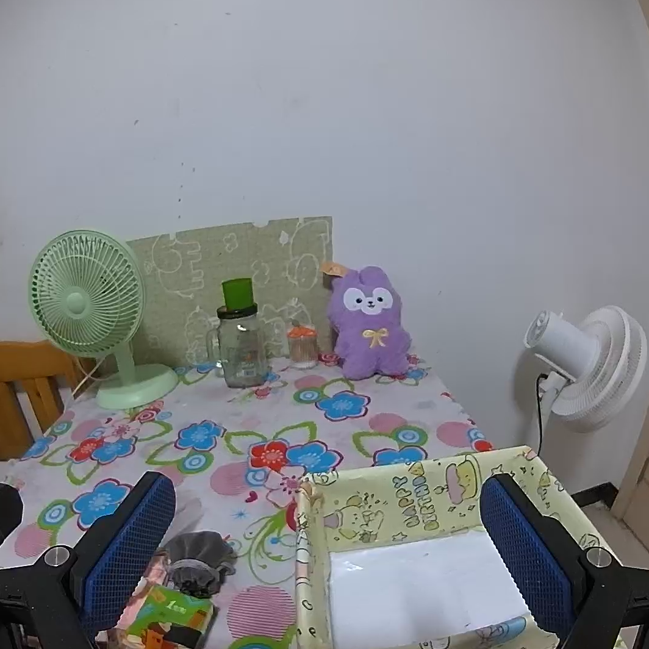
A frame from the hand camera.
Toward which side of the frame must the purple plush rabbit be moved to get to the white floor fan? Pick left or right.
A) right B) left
A)
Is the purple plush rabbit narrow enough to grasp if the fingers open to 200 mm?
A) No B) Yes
B)
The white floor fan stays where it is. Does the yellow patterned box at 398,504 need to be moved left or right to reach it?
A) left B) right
B)
